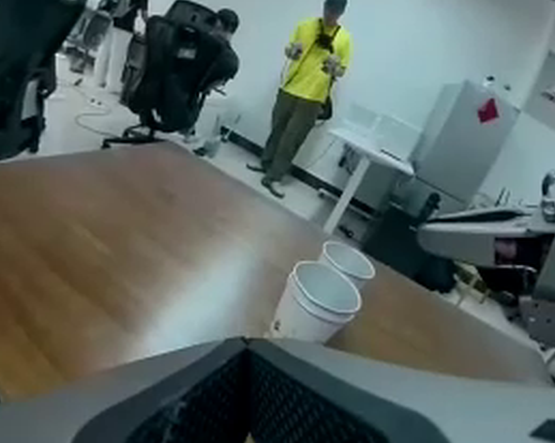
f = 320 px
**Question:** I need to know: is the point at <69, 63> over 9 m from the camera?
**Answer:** nope

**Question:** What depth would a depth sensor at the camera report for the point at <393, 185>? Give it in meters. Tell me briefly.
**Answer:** Approximately 2.96 m.

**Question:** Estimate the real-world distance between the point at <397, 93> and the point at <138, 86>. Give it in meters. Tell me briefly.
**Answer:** ~2.42 m

